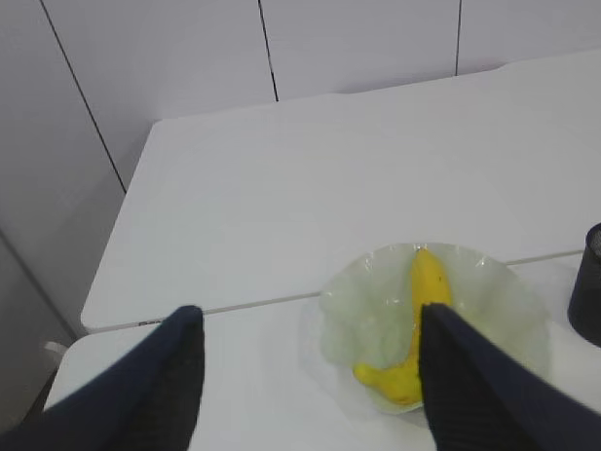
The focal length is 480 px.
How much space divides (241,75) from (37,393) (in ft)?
3.490

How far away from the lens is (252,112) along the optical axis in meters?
1.030

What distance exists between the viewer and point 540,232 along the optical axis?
0.612 metres

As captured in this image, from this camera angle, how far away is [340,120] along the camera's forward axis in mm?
942

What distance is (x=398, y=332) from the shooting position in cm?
51.9

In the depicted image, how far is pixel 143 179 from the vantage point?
86.9cm

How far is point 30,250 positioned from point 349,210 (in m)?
0.994

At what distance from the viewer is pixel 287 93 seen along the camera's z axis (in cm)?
103.6

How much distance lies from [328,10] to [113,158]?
588 mm

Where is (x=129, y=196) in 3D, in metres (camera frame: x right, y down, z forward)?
(-0.296, -0.051, 0.831)

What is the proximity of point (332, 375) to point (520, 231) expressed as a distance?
316 mm

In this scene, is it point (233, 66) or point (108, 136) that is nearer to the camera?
point (233, 66)

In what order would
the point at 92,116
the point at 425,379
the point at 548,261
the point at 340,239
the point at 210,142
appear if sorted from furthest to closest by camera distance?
the point at 92,116
the point at 210,142
the point at 340,239
the point at 548,261
the point at 425,379

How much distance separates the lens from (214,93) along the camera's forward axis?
1033mm

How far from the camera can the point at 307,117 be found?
0.971 m

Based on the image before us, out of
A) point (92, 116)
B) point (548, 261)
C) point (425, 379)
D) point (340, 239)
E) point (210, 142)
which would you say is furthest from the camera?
point (92, 116)

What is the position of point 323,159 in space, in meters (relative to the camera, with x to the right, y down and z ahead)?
(0.041, -0.116, 0.832)

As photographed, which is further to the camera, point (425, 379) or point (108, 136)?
point (108, 136)

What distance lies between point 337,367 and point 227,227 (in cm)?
29.9

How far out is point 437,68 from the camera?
102.1 centimetres

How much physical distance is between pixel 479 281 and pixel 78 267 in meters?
1.154

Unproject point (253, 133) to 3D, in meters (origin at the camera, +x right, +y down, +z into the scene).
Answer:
(-0.093, -0.182, 0.947)

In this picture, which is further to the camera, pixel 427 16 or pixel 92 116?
pixel 92 116
